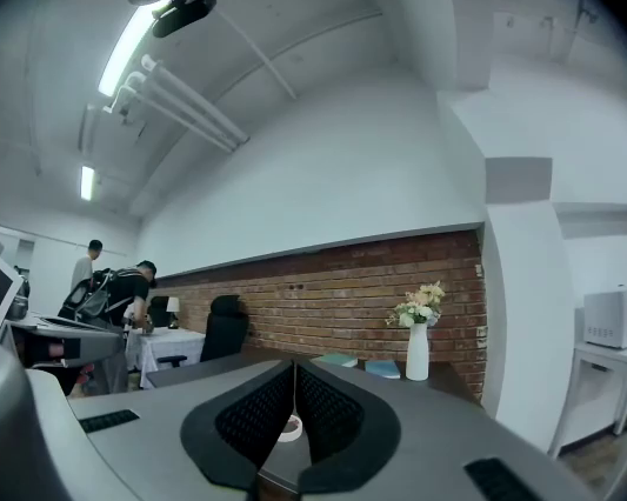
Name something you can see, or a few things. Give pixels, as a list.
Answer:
- tape (289, 428)

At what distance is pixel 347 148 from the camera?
3.710 ft

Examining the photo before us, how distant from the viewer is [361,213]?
38.51 inches

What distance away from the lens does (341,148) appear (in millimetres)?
1150

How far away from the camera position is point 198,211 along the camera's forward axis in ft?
5.978

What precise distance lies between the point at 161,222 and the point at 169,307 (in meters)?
1.637

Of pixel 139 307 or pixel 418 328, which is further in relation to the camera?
pixel 139 307

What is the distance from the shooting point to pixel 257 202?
54.19 inches

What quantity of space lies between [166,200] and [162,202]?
19.6 centimetres

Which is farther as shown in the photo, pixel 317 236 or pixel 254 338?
pixel 254 338

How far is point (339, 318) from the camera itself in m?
1.006

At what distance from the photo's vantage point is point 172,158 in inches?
80.12

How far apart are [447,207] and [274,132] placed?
1558 mm

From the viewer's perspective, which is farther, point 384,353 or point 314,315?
point 314,315

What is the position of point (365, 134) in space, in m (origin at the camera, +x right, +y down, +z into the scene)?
(0.355, -0.786, 1.101)

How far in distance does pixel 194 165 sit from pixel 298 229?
236.6 cm

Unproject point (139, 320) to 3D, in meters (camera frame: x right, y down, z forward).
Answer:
(-1.287, 0.485, 0.899)

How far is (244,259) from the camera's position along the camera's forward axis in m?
1.300
